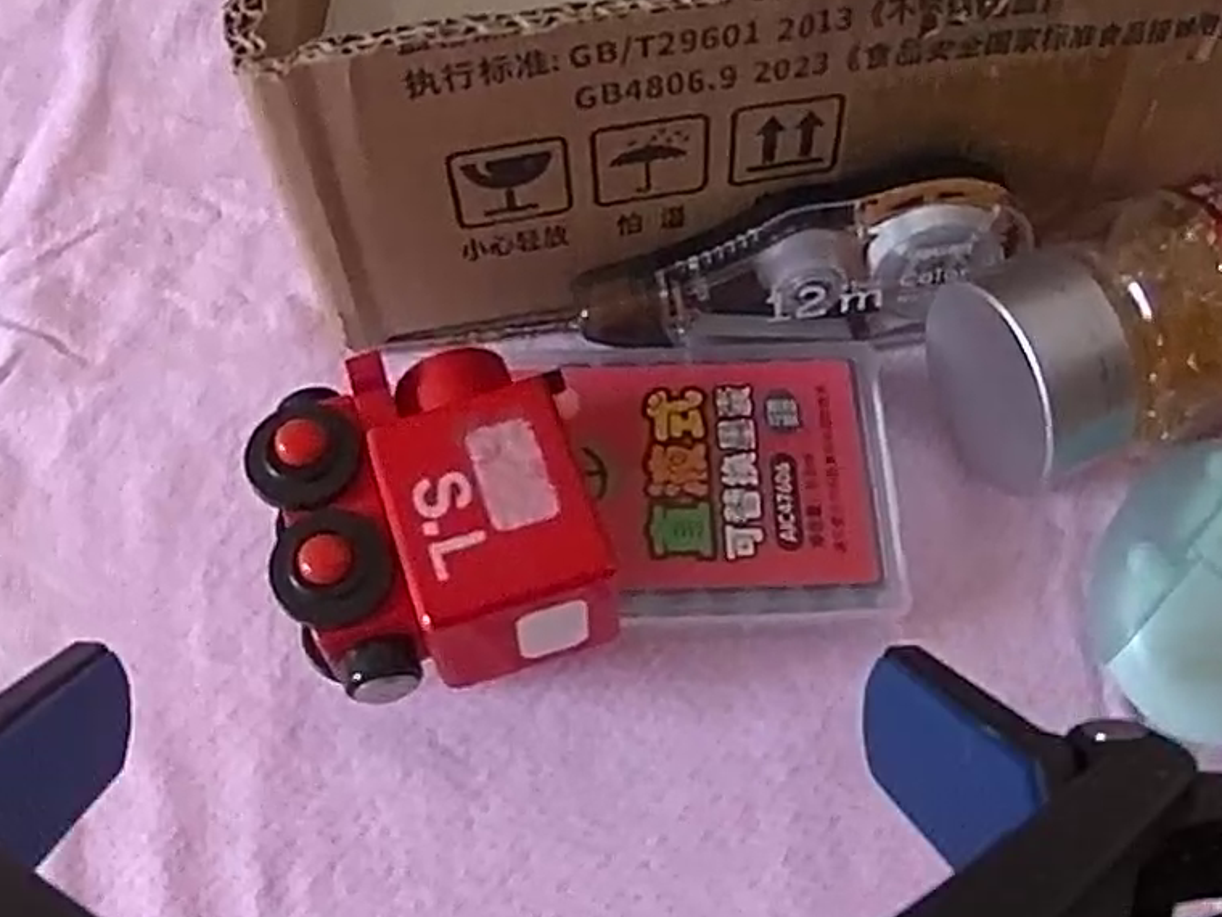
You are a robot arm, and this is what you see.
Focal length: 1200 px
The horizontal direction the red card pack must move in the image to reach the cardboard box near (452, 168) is left.
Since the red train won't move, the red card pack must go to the left in the image to meet it.
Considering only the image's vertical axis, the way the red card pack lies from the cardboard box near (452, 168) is down.
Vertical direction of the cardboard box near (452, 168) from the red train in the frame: up
